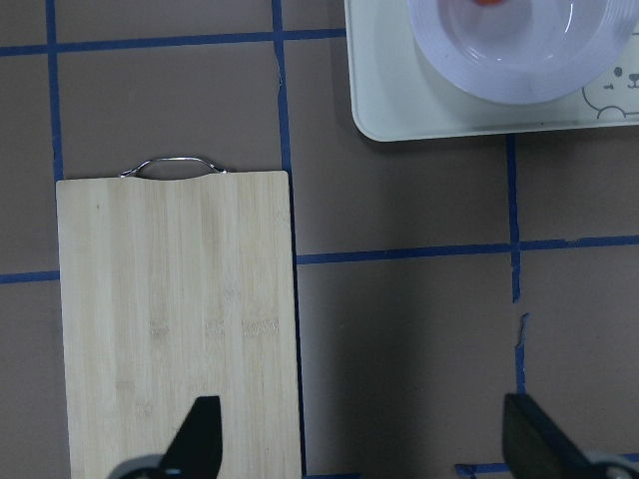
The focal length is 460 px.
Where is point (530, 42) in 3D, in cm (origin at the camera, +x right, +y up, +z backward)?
(22.1, 21.2, -49.1)

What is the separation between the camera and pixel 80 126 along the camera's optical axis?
1.598ft

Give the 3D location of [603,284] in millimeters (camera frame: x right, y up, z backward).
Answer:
(301, -47, -494)

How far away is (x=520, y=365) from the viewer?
1.619 feet

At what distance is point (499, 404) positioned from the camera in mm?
495

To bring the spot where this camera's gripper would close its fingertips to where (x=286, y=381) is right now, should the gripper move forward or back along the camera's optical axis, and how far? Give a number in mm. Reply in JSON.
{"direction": "forward", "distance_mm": 320}

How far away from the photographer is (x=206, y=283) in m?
0.478

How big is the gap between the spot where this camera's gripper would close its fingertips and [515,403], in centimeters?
5.1

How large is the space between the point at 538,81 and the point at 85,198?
49.2cm

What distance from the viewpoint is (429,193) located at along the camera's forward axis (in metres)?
0.493

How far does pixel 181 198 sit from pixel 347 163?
0.178 meters

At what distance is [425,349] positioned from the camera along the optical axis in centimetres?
49.3

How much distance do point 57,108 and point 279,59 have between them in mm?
239

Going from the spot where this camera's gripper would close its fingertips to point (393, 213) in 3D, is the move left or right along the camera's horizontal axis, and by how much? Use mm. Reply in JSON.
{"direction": "right", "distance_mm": 64}

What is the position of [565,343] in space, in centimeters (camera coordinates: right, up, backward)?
(26.0, -10.9, -49.4)

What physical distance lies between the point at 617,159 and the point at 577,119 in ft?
0.201

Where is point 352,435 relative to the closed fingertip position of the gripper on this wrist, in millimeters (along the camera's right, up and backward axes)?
(20, -150, -335)

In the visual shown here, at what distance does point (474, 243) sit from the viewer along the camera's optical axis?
0.492 meters

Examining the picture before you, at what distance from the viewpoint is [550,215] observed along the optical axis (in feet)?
1.619

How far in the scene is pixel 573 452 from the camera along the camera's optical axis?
11.2 centimetres

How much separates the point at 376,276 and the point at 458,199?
0.120 meters

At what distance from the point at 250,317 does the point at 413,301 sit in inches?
6.82
